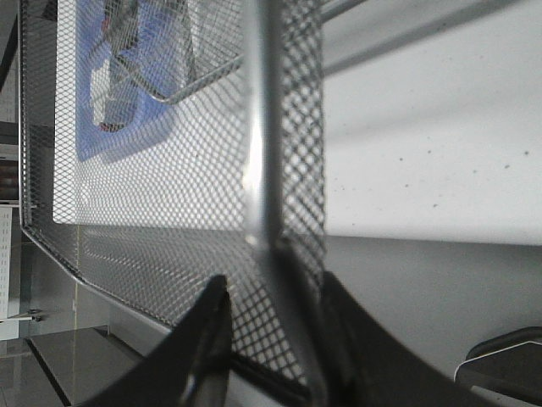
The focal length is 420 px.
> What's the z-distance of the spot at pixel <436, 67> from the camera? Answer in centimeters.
It's 17.6 cm away.
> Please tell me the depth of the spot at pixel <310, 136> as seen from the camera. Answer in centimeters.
10.5 cm.
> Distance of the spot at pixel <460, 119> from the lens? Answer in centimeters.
It's 16.7 cm away.
